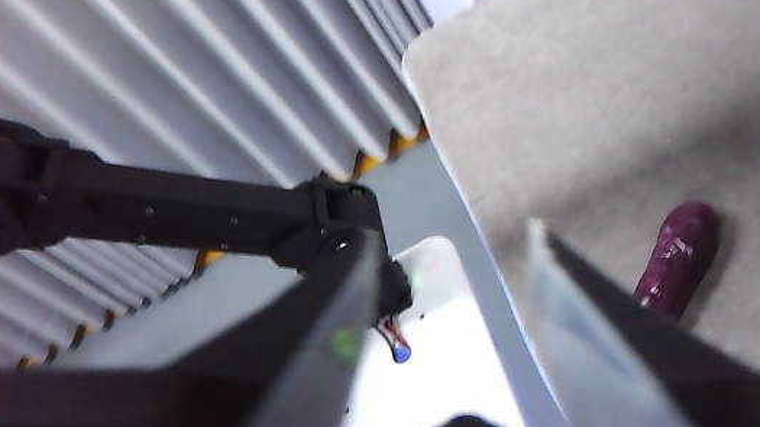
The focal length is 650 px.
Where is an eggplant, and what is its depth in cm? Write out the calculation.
Pixel: (679, 256)
Opposite edges: (655, 247), (708, 269)
Span in pixels = √((708 - 655)² + (269 - 247)²) = 57 px
Physical span ≈ 4.4 cm
Distance from the camera = focal length × physical span / span in pixels = 650 × 4.4 / 57 = 50.2 cm
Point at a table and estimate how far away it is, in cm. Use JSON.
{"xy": [665, 78], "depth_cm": 68.1}
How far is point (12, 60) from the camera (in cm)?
138.9
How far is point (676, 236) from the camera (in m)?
0.521
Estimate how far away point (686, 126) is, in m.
0.631
